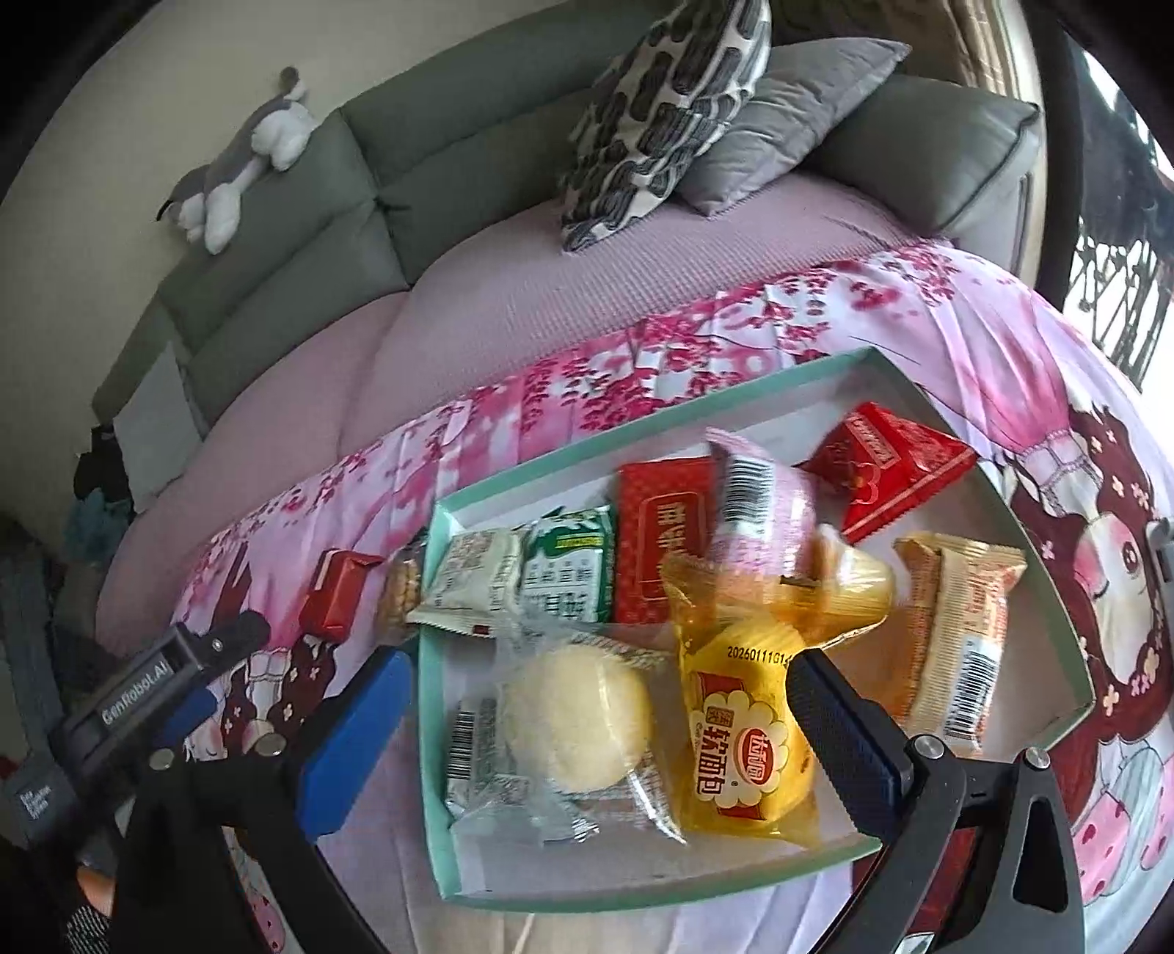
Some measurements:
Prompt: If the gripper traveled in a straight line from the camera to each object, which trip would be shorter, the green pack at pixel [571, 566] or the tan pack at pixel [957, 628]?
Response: the tan pack

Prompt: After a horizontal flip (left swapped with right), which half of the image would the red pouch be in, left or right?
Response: left

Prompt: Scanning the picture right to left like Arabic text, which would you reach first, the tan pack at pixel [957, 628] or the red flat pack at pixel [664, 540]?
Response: the tan pack

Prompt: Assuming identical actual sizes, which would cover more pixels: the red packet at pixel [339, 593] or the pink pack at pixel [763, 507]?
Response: the pink pack

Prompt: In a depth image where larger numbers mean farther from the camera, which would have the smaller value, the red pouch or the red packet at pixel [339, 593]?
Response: the red pouch

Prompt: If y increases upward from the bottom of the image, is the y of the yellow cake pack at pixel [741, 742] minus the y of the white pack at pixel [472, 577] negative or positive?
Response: negative

